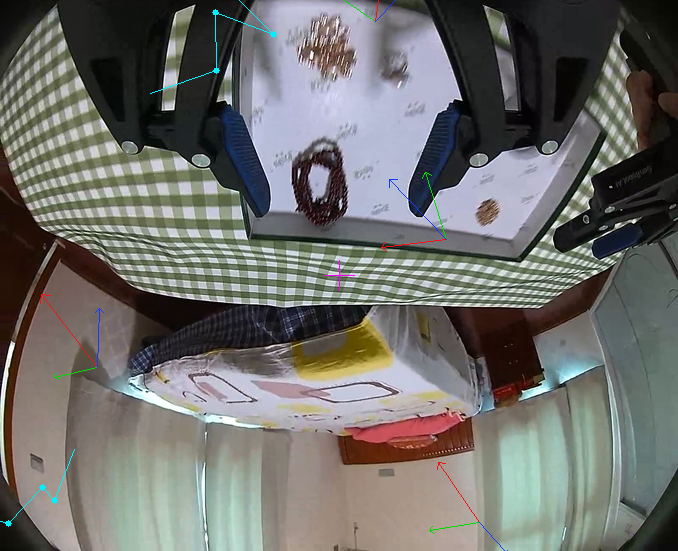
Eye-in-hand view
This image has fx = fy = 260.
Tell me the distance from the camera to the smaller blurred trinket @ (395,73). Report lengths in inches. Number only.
5.8
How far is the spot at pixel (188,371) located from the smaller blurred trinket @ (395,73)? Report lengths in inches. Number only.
38.8
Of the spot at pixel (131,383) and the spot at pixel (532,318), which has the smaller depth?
spot at pixel (131,383)
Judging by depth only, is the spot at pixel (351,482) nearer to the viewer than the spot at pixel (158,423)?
no
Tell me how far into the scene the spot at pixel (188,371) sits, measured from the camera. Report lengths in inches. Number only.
30.7
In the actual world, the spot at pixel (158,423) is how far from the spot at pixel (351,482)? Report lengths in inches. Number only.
82.6
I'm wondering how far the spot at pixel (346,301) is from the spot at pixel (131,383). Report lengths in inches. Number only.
55.4
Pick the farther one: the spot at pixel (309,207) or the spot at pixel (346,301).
spot at pixel (346,301)
